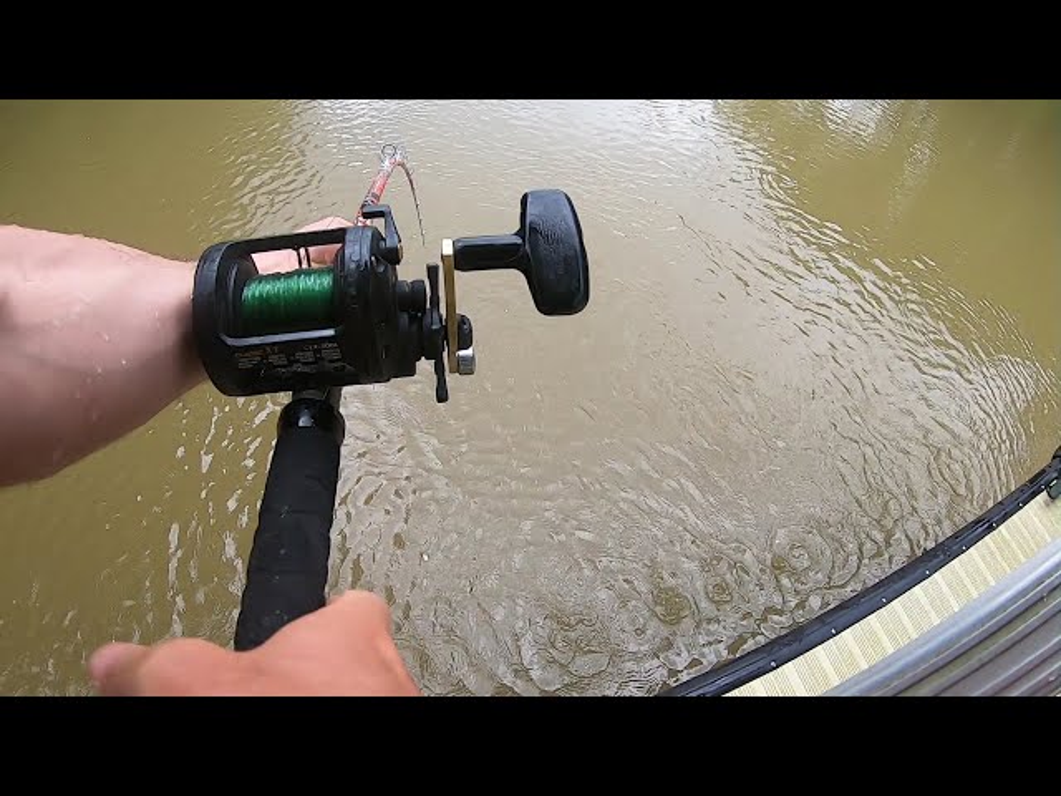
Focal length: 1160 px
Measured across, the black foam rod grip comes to 3.2 centimetres.
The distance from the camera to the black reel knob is 54.4 centimetres.
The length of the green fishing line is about 4.4 centimetres.
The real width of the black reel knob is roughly 5.5 centimetres.
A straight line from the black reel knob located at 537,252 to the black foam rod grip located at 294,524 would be 16.8 centimetres long.
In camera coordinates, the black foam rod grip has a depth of 51.1 centimetres.
